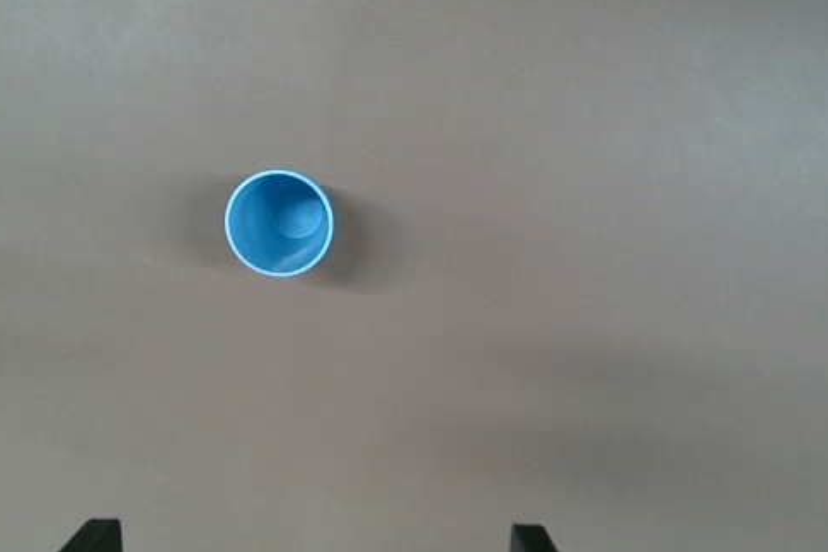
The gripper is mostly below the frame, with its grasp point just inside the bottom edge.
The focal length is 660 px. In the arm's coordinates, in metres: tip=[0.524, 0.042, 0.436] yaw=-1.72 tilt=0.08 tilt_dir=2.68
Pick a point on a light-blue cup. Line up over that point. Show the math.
Light-blue cup: pixel (280, 217)
Where the gripper would land: (361, 269)
Gap right in the image: about -0.070 m
Gap up in the image: about 0.048 m
Image right, in the arm's axes = (cos(yaw), sin(yaw)) = (cos(-1.72), sin(-1.72)) = (-0.149, -0.989)
Image up, in the arm's axes = (-sin(yaw), cos(yaw)) = (0.989, -0.149)
Move = gap right * image right + gap up * image up = -0.070 * (-0.149, -0.989) + 0.048 * (0.989, -0.149) = (0.058, 0.062) m
New position = tip + move = (0.524, 0.042) + (0.058, 0.062) = (0.582, 0.104) m
Distance to move = sqrt(0.058^2 + 0.062^2) = 0.085 m
Lined up before moving (within 0.02 m)? 0.085 >= 0.02, so no
